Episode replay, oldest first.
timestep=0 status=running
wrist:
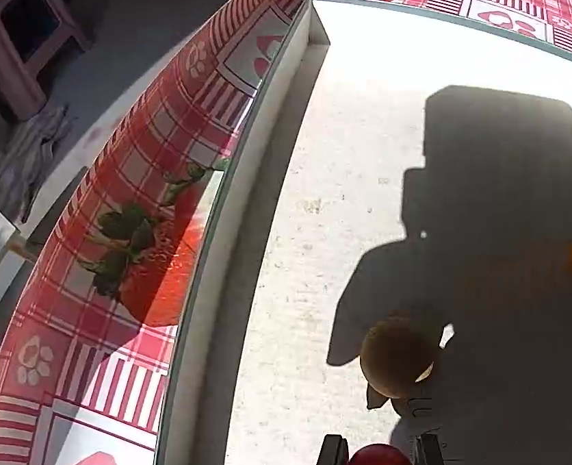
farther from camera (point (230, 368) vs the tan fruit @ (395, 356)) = Point (230, 368)
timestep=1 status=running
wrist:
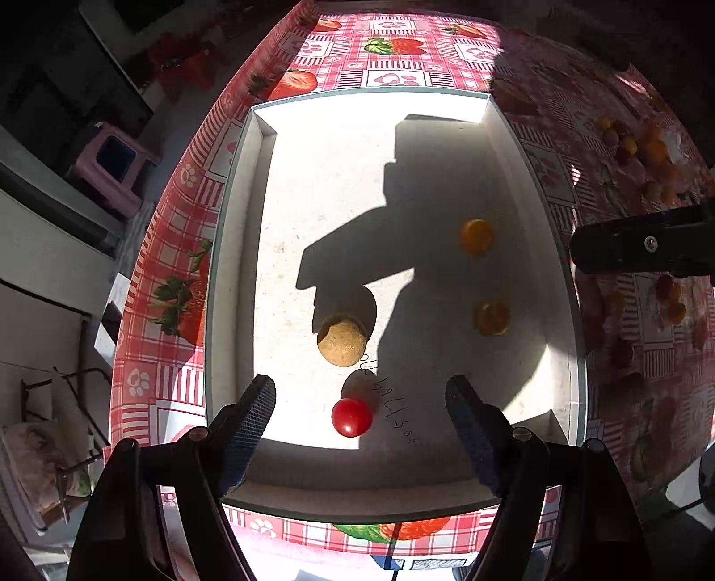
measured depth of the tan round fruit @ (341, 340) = 0.140 m
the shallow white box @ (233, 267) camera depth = 0.170 m
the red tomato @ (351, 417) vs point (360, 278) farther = Point (360, 278)
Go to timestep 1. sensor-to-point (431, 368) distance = 0.152 m
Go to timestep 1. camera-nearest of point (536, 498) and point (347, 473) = Point (536, 498)
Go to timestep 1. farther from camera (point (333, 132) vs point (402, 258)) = Point (333, 132)
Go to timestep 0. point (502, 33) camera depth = 0.208 m
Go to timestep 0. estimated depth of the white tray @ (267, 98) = 0.197 m
